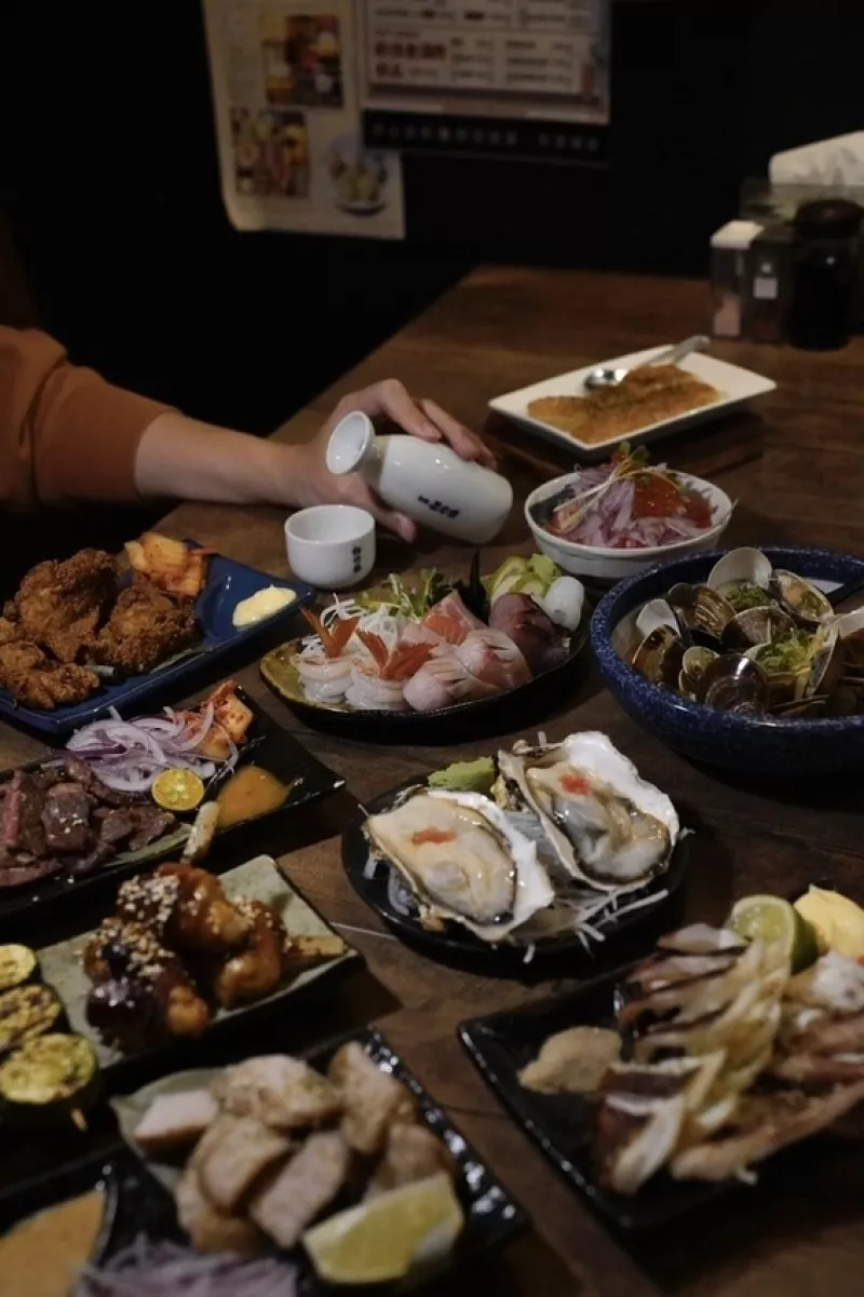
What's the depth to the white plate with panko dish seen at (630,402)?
167.1 centimetres

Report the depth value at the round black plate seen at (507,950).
107.5 centimetres

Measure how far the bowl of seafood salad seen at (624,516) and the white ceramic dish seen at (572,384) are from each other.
37.5 centimetres

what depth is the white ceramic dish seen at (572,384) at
177.1 centimetres

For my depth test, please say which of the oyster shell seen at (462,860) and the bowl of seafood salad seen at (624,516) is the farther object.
The bowl of seafood salad

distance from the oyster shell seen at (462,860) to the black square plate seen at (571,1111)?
15.9 centimetres

